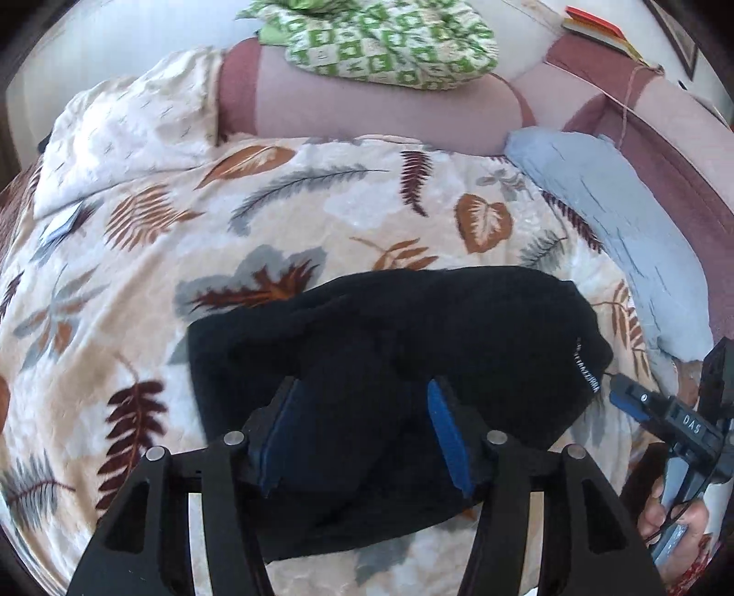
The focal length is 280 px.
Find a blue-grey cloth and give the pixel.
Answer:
(619, 215)

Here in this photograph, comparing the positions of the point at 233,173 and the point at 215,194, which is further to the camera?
the point at 233,173

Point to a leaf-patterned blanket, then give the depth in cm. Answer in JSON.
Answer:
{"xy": [206, 220], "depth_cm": 29.1}

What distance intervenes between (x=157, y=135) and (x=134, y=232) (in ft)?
0.623

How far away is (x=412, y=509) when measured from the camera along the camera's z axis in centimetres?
14.5

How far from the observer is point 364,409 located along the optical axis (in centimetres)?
17.5

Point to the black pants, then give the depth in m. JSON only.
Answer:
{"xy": [390, 321], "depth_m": 0.218}

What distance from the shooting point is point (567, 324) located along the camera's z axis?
0.772 ft

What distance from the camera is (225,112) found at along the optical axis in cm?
39.4

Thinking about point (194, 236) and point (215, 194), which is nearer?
point (194, 236)

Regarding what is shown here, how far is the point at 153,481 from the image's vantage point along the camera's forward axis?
4.8 cm

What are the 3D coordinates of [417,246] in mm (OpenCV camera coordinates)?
(62, -73, 324)

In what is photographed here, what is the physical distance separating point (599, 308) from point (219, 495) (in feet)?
1.511

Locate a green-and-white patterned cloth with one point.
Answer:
[380,41]

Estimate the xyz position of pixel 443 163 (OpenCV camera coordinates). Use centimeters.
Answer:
(15.1, -28.1, 48.0)

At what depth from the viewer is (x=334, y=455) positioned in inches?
6.19

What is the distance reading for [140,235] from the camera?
0.843 ft

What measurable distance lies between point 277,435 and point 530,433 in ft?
0.676

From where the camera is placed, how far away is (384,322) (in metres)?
0.217

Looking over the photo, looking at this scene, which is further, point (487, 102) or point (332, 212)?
point (487, 102)

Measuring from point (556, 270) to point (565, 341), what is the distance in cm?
18.6
